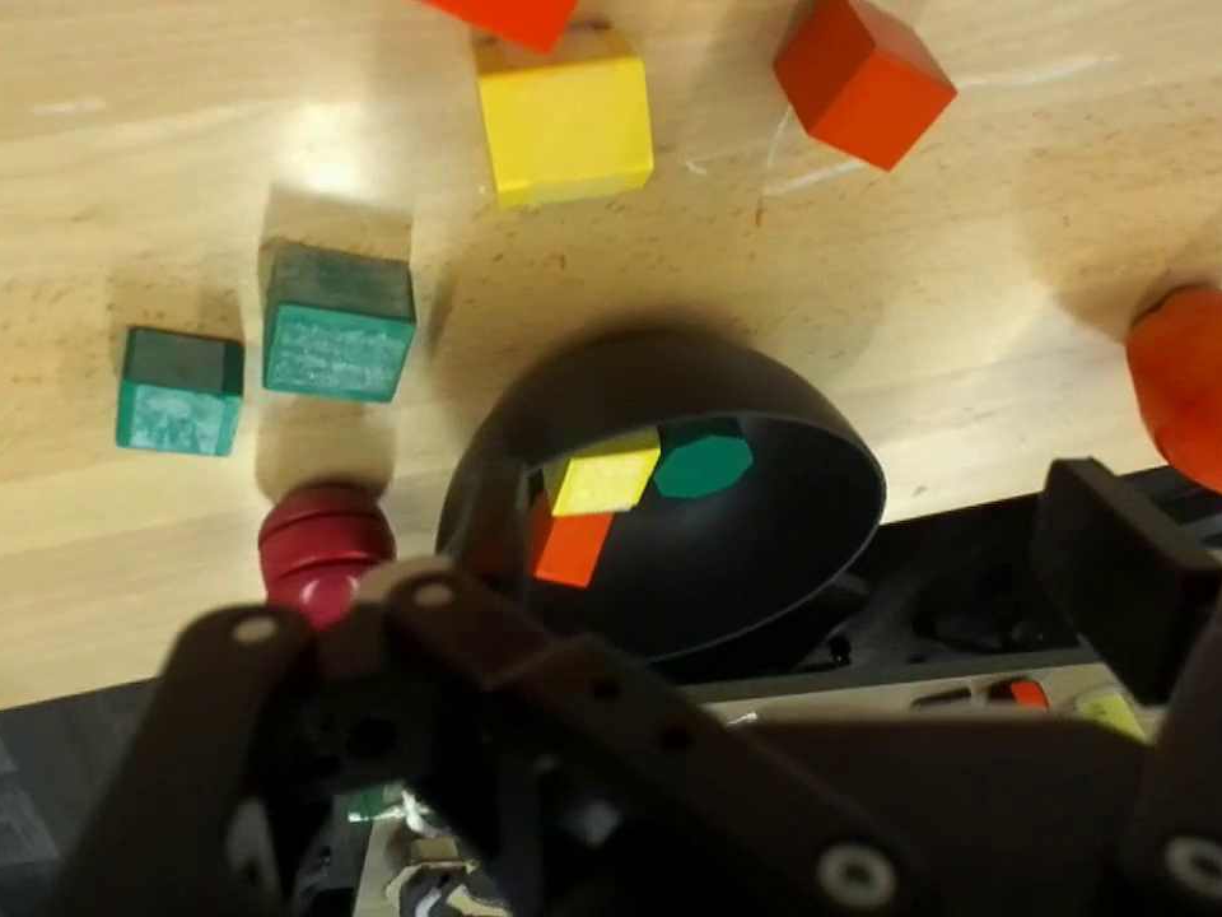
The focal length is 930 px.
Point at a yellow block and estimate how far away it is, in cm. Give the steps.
Position in the image: (565, 97)
Opposite edges: (486, 128), (647, 105)
Apparent span = sqrt((647 - 486)**2 + (128 - 105)**2) = 163 px
Actual span ~ 4.0 cm
Depth = focal length * actual span / apparent span = 930 * 4.0 / 163 = 22.8 cm
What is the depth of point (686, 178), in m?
0.287
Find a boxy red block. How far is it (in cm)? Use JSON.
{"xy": [871, 91], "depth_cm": 23.6}
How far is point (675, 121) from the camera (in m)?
0.270
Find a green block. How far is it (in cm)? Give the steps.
Position in the image: (181, 367)
Opposite edges: (173, 451), (186, 335)
Apparent span = sqrt((186 - 173)**2 + (451 - 335)**2) = 117 px
Actual span ~ 3.7 cm
Depth = focal length * actual span / apparent span = 930 * 3.7 / 117 = 29.4 cm
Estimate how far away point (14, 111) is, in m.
0.227
